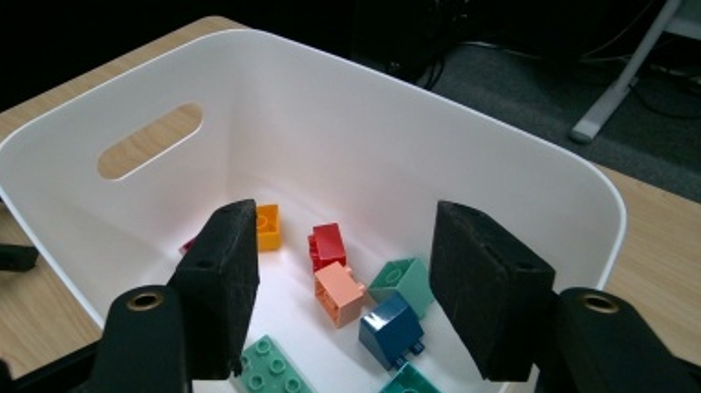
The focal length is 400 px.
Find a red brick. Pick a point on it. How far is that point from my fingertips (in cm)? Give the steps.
Where the fingertips would meet: pixel (343, 249), depth ≈ 11.2 cm
Red brick: pixel (328, 247), depth ≈ 28.5 cm
Ahead = object depth - fingertip depth = 28.5 - 11.2 = 17.3 cm
Right of the fingertips ≈ 0.4 cm
Down from the fingertips ≈ 1.1 cm
Total distance = √(ahead² + right² + down²) = √(17.3² + 0.4² + 1.1²) = 17.3 cm
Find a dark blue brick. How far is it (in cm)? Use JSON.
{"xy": [392, 329], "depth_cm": 24.8}
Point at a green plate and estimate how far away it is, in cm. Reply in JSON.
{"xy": [279, 388], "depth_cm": 24.5}
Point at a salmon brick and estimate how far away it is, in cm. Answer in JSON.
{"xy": [341, 295], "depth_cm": 26.1}
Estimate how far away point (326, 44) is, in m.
1.340
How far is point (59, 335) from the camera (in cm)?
29.3
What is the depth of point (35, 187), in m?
0.217
